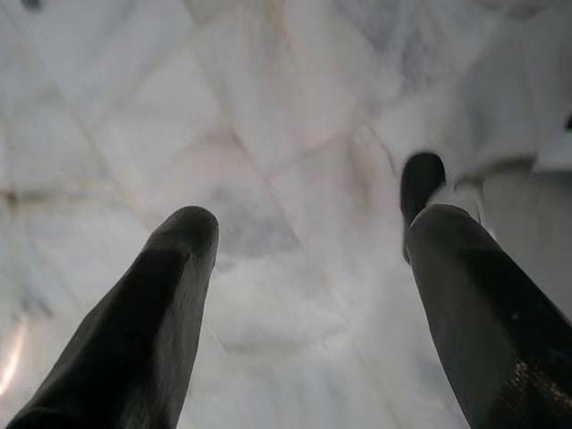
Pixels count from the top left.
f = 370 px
At what distance from the camera does the surface at 210,38 appear, in centimetres? Round it. Use a full sentence. -> From the lens, the surface at 210,38 is about 58 centimetres away.
At what distance from the camera does the surface at 379,166 appear, in centimetres? Round it. Use a full sentence. -> From the lens, the surface at 379,166 is about 57 centimetres away.
At what distance from the camera does the surface at 122,287 appear, in centimetres? Round it. Use a full sentence. -> From the lens, the surface at 122,287 is about 7 centimetres away.
At what distance from the camera does the surface at 469,64 appear, in centimetres? Round it. Use a full sentence. -> From the lens, the surface at 469,64 is about 53 centimetres away.
At what distance from the camera does the surface at 330,20 appear, in centimetres? Round it. Use a full sentence. -> From the lens, the surface at 330,20 is about 55 centimetres away.
At what distance from the camera does the surface at 262,346 appear, in centimetres? Round it. Use a full sentence. -> From the lens, the surface at 262,346 is about 65 centimetres away.
How far do you reckon the surface at 469,64 is from the surface at 210,38, in centimetres? Round it. Use a full sentence. -> The straight-line distance between the surface at 469,64 and the surface at 210,38 is 40 centimetres.
Depth of the surface at 257,148 from the viewer, in centimetres? Round it. Use a full sentence. -> The depth of the surface at 257,148 is 60 centimetres.
